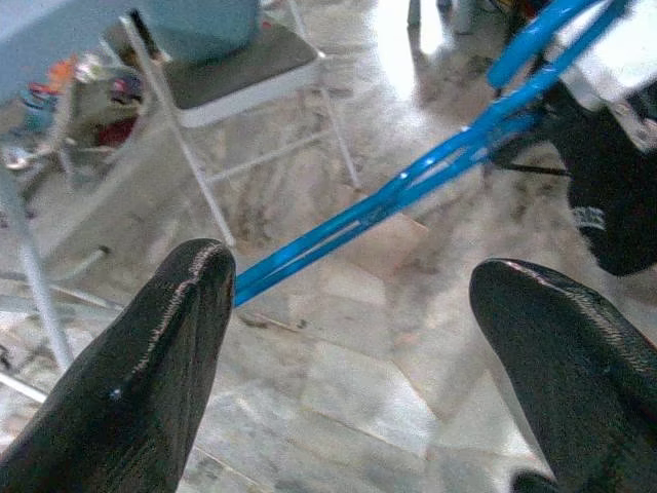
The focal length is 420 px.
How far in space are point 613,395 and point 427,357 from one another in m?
0.862

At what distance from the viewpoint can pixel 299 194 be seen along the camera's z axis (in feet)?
4.147

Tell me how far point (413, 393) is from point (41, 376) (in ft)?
2.837

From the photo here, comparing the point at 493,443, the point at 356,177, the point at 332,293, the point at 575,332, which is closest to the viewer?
the point at 575,332

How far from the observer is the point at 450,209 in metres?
1.138

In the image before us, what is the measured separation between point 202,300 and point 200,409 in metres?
0.024

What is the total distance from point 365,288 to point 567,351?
3.105ft

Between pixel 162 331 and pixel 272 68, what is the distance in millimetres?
985

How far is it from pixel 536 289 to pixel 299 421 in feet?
2.741

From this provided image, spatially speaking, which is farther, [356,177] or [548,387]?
[356,177]

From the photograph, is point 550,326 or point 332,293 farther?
point 332,293

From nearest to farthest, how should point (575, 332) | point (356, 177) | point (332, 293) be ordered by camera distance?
point (575, 332) → point (332, 293) → point (356, 177)

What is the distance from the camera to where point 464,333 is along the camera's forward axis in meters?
0.901

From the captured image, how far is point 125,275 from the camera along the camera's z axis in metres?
1.159

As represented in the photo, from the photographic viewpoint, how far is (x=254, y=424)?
84.5cm

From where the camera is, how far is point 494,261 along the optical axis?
9.6cm

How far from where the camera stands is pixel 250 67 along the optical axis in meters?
0.974

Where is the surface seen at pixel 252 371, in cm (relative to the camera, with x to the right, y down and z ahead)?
(-17.4, 27.4, 91.9)

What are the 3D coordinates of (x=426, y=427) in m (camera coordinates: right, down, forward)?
(0.182, 0.345, 0.793)

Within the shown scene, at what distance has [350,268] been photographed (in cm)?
105.4

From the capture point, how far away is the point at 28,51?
40.2 centimetres

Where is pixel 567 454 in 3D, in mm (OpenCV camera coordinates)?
(40, 35, 71)
